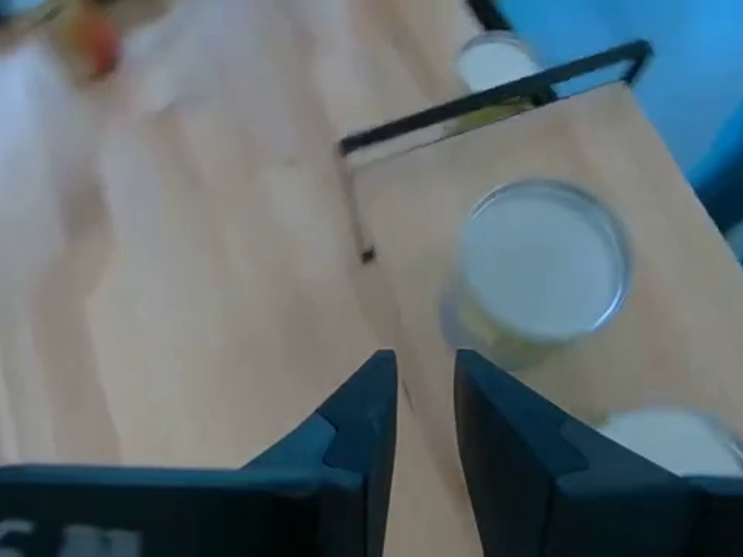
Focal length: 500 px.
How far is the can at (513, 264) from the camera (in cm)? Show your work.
Actual span ≈ 6.7 cm
Edges: (458, 239), (615, 312)
Span in pixels = √((615 − 458)² + (312 − 239)²) = 173 px
Depth = focal length × actual span ÷ span in pixels = 500 × 6.7 ÷ 173 = 19.4 cm
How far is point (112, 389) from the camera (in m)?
0.431
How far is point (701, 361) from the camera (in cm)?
27.7
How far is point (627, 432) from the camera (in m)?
0.179
